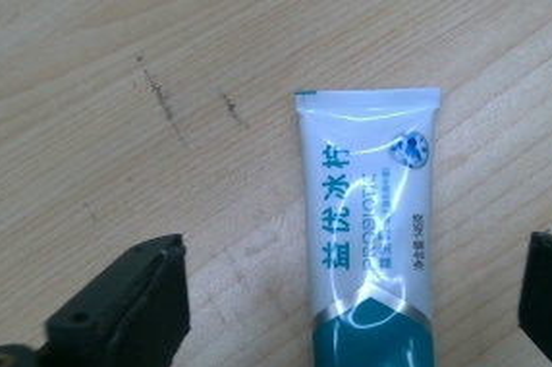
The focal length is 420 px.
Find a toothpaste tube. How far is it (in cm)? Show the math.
Location: (367, 281)
Opposite edges: (311, 276), (429, 276)
Size in pixels = 429 - 311 = 118 px
Physical size ≈ 3.5 cm
Depth = focal length * physical size / size in pixels = 420 * 3.5 / 118 = 12.5 cm
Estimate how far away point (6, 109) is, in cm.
16.5
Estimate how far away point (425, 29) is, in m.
0.147
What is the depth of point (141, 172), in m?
0.155
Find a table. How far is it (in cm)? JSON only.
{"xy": [45, 116], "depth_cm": 16.3}
